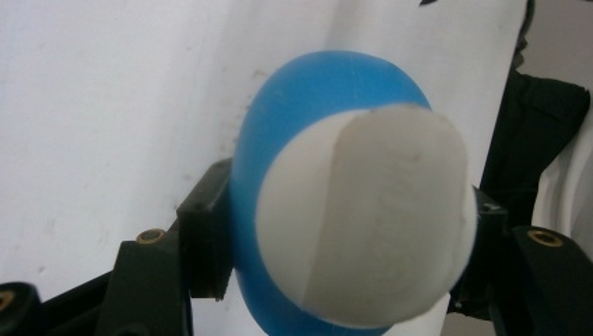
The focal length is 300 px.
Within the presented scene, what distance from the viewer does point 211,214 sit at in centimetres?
7.2

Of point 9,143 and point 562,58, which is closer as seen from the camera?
point 9,143

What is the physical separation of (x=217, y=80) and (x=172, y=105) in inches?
1.97

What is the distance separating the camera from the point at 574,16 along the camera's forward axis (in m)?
0.951

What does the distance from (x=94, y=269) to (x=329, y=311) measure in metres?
0.325

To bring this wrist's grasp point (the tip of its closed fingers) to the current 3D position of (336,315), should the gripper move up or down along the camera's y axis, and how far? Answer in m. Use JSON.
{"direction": "down", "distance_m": 0.023}

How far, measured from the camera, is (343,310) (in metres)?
0.063

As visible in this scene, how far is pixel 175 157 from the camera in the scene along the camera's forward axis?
0.298 m

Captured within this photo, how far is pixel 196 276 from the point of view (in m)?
0.076

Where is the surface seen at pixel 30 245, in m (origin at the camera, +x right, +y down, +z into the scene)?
(-0.265, 0.077, 0.299)

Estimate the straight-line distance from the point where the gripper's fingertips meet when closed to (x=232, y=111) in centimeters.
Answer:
20.7

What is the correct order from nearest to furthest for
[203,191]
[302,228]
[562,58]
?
[302,228]
[203,191]
[562,58]

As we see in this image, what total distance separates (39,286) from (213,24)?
1.022 feet

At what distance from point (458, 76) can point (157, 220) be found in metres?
0.331

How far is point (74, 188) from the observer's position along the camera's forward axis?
0.297 meters

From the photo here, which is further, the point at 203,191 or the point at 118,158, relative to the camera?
the point at 118,158

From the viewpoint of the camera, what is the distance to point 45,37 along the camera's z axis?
290 mm

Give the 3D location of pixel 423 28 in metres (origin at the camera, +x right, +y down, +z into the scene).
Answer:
(0.124, -0.138, 0.298)

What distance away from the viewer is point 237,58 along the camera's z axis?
295mm

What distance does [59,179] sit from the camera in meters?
0.297

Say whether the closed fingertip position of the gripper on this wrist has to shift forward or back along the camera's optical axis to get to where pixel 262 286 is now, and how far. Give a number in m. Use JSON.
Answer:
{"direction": "back", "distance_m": 0.037}

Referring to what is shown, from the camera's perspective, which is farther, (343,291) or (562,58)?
(562,58)

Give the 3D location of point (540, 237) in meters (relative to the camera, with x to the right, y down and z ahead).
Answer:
(0.056, 0.016, 0.069)

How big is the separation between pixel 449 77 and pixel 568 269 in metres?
0.282

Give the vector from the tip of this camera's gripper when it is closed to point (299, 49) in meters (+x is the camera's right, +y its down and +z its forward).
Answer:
(-0.007, -0.123, 0.182)

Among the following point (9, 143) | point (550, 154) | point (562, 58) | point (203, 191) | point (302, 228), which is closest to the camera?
point (302, 228)

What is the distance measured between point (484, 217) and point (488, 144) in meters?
0.280
